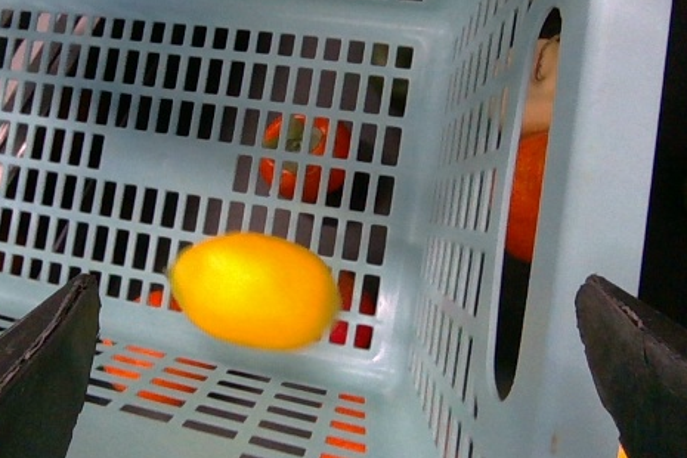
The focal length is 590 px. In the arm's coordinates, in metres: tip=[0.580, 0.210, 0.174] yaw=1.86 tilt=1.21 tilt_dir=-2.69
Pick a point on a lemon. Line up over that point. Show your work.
Lemon: pixel (257, 291)
Where the gripper would land: (455, 455)
Offset right in the image ~ -0.083 m
Offset up in the image ~ 0.081 m
Image right, in the arm's axes = (cos(yaw), sin(yaw)) = (cos(1.86), sin(1.86)) = (-0.285, 0.958)
Image up, in the arm's axes = (-sin(yaw), cos(yaw)) = (-0.958, -0.285)
Move = offset right * image right + offset up * image up = -0.083 * (-0.285, 0.958) + 0.081 * (-0.958, -0.285) = (-0.054, -0.103) m
New position = tip + move = (0.580, 0.210) + (-0.054, -0.103) = (0.526, 0.107) m
Length of the move = sqrt((-0.054)**2 + (-0.103)**2) = 0.116 m
Lined up before moving (within 0.02 m)? 0.116 >= 0.02, so no
